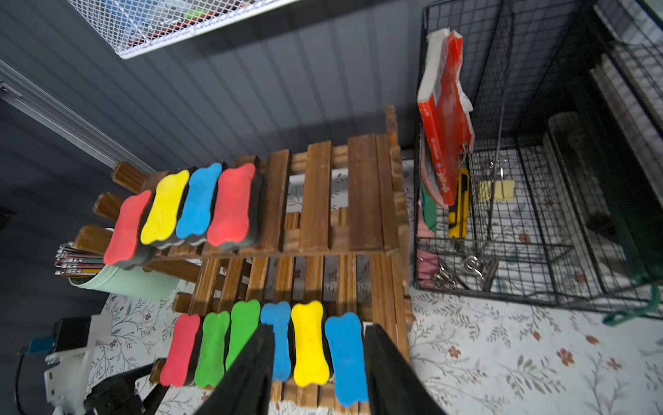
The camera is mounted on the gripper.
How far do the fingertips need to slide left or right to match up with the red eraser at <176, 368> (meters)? 0.170 meters left.
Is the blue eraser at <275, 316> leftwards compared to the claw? Yep.
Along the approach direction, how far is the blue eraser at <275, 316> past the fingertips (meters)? ~0.123 meters.
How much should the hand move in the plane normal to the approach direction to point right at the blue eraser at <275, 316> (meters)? 0.054 meters left / 0.141 meters down.
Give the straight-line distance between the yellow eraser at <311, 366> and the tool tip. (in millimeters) ~173 millimeters.
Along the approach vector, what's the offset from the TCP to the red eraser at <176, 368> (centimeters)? ~10.0 centimeters.
